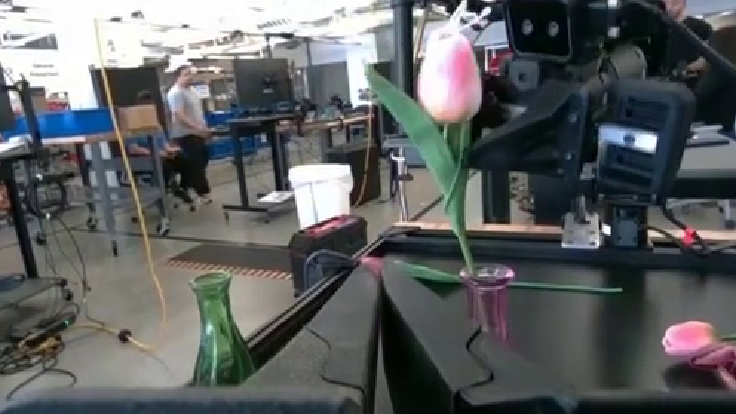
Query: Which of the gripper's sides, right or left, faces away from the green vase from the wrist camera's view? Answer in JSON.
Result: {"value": "right"}
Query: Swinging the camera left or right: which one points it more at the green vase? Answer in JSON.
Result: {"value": "left"}
